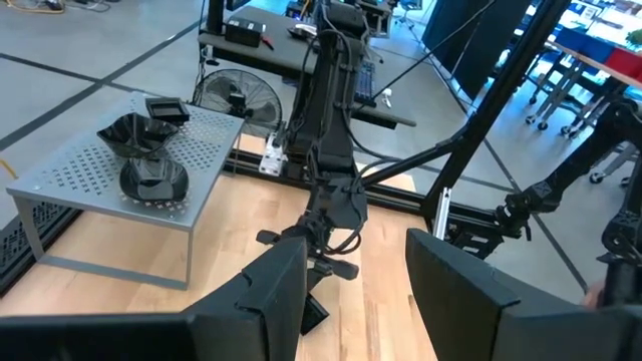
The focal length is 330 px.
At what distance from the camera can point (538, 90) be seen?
4430 mm

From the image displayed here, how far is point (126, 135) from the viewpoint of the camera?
50.3 cm

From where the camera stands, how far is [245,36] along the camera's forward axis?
104.0cm

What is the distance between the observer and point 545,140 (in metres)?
3.91

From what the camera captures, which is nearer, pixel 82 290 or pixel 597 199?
pixel 82 290

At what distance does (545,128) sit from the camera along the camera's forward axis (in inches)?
166.19

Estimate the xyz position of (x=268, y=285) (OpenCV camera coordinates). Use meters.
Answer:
(-0.012, 0.021, 0.068)

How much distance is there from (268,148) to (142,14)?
3.86m

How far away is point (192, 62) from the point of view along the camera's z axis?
120.66 inches

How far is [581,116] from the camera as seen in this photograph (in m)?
3.79

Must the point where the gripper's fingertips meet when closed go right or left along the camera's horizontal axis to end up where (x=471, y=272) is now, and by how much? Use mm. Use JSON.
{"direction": "right", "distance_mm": 23}

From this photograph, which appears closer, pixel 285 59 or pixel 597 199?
pixel 285 59

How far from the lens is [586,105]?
146.75 inches

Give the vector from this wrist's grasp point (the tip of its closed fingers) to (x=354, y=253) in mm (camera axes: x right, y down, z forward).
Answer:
(55, 127, 573)

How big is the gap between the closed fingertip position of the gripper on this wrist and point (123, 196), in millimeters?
435

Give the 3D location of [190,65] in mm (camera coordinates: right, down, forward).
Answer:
(-1237, -1092, 2994)

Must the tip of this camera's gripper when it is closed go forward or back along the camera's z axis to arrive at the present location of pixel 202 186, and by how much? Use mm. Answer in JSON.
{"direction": "forward", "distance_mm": 388}

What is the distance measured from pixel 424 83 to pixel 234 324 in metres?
4.78

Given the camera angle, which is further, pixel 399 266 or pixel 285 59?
pixel 285 59

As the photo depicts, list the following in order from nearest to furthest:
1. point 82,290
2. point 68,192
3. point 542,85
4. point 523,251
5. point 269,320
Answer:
point 269,320, point 68,192, point 82,290, point 523,251, point 542,85

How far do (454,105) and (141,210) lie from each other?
4.18 meters

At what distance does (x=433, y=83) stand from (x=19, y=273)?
474.3 centimetres

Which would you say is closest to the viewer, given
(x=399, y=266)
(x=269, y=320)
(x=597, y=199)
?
(x=269, y=320)

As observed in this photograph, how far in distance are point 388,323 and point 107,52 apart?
3.24 m

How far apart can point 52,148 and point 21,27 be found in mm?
1749

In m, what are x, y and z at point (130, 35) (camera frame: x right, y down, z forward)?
(-1.886, -1.448, 3.146)

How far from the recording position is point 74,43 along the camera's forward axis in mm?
2727
